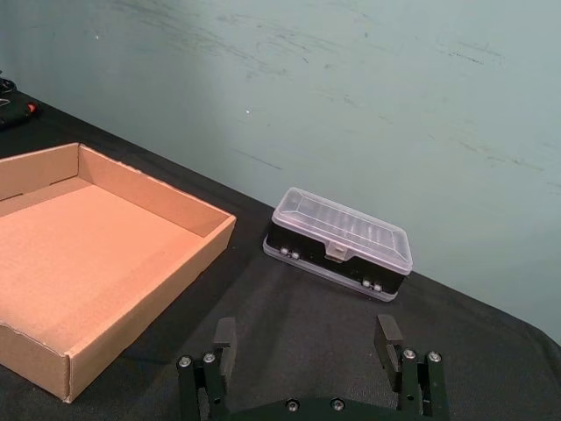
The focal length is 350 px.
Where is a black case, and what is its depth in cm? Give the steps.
Location: (337, 241)
Opposite edges: (271, 216), (410, 272)
Apparent size = sqrt((410 - 271)^2 + (272 - 216)^2) = 150 px
Actual size: about 15.4 cm
Distance from the camera = focal length * actual size / apparent size = 350 * 15.4 / 150 = 35.9 cm
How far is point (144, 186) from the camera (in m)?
0.368
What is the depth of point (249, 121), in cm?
73.3
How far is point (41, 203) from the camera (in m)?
0.331
